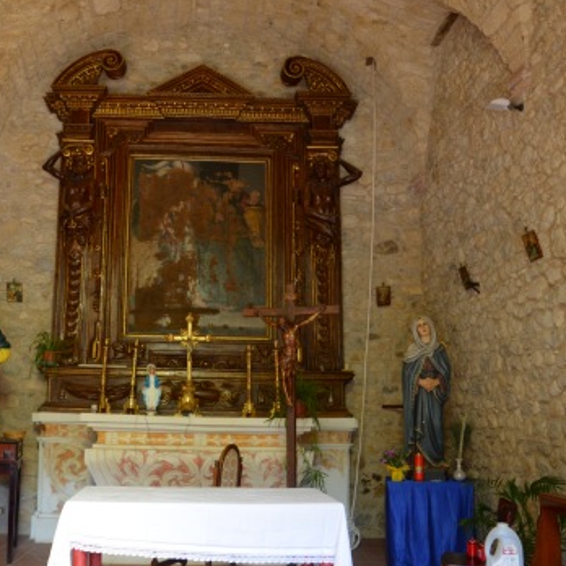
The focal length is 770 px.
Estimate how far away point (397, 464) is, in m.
6.223
